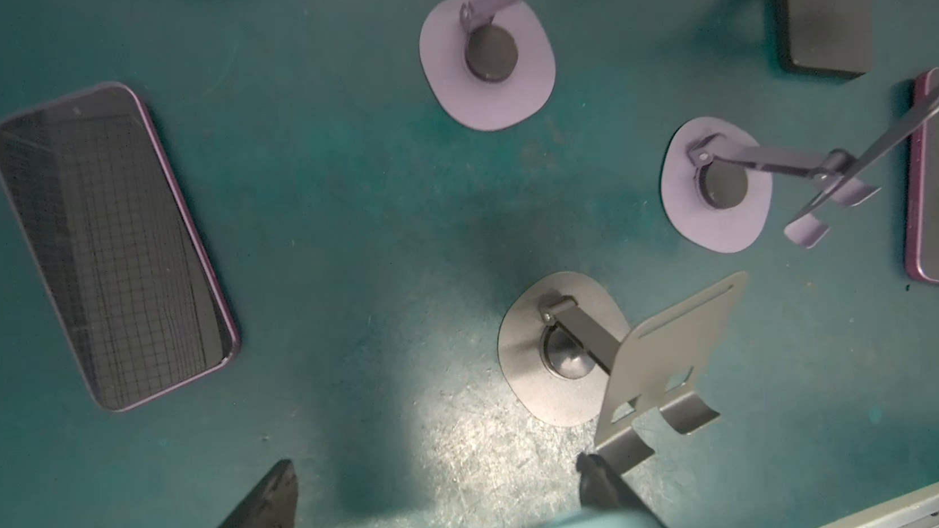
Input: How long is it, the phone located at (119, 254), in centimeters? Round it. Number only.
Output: 15
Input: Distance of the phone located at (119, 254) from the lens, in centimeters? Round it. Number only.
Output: 20
